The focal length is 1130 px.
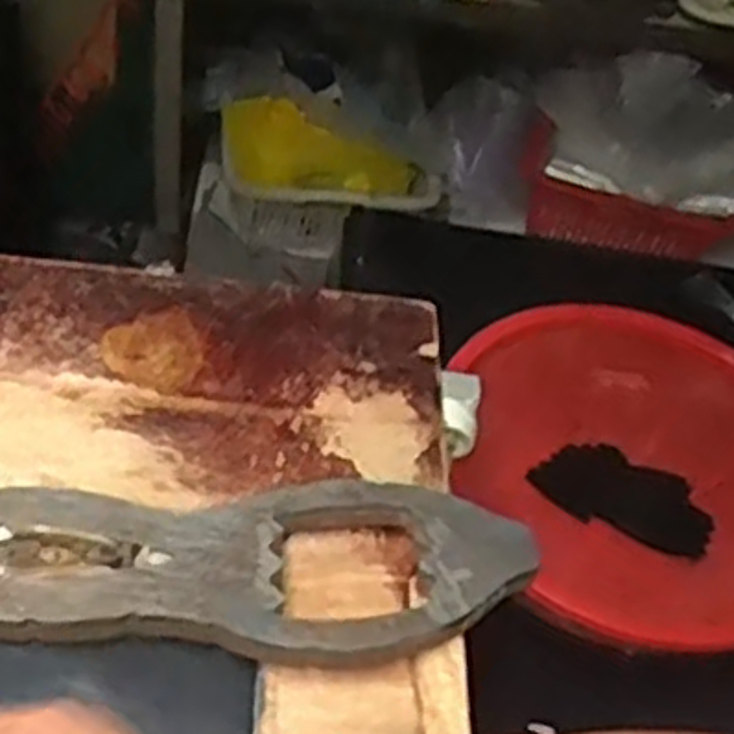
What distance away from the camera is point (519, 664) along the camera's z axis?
1032mm

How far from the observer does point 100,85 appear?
1.680 meters

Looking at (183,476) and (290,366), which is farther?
(290,366)

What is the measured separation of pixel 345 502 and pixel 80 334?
20.9 centimetres

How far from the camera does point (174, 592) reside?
557 mm

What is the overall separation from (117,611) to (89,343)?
20.6 centimetres

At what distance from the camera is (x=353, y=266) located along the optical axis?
56.20 inches

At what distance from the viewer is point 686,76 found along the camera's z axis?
1769 mm

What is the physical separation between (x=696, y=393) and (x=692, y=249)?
583 millimetres

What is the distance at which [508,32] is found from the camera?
1401 mm

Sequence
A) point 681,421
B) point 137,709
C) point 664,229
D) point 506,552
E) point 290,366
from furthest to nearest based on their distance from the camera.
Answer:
point 664,229 → point 681,421 → point 290,366 → point 506,552 → point 137,709

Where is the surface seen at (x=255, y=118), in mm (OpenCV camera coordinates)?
(-163, -360, 1649)

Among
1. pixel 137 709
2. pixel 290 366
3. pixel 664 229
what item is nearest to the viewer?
pixel 137 709

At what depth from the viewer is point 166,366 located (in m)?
0.692

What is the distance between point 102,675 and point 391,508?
178 millimetres

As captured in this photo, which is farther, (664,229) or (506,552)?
(664,229)

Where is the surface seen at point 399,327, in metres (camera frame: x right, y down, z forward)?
(0.020, -0.026, 0.746)

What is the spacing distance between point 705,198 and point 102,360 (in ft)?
3.953

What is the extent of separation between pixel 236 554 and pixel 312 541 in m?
0.066

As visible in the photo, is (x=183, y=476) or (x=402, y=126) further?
(x=402, y=126)

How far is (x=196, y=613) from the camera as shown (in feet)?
1.808

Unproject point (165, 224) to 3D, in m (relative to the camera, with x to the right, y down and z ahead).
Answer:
(-0.298, -0.210, 1.654)

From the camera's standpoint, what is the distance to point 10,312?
2.290ft
